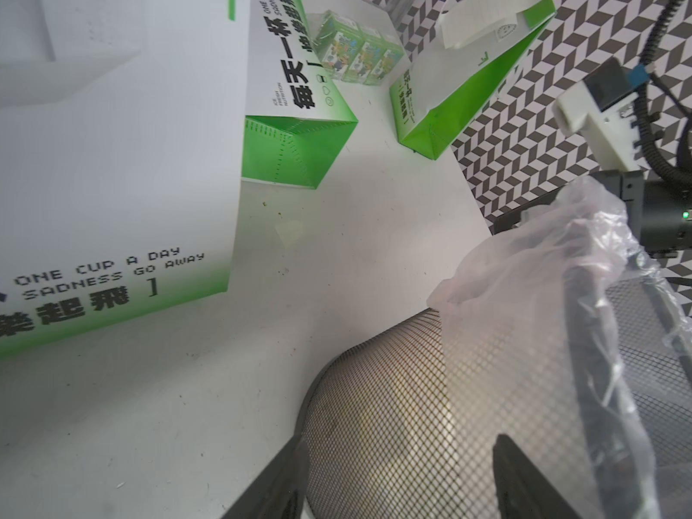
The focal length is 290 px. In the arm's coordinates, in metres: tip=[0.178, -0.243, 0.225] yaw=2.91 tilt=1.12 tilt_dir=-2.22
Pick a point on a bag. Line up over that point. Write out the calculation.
Bag: at (300, 121)
Going straight down, the gripper lands at: (223, 444)
Gap right in the image ~ -0.021 m (measured parallel to the ground, though from here the point appears right of the landing spot)
Gap up in the image ~ 0.243 m
Image right, in the arm's axes = (cos(yaw), sin(yaw)) = (cos(2.91), sin(2.91)) = (-0.973, 0.230)
Image up, in the arm's axes = (-sin(yaw), cos(yaw)) = (-0.230, -0.973)
Move = gap right * image right + gap up * image up = -0.021 * (-0.973, 0.230) + 0.243 * (-0.230, -0.973) = (-0.035, -0.241) m
Goal = tip + move = (0.178, -0.243) + (-0.035, -0.241) = (0.143, -0.484) m
Length of the move = sqrt((-0.035)**2 + (-0.241)**2) = 0.244 m
Lined up before moving (within 0.02 m)? 0.244 >= 0.02, so no
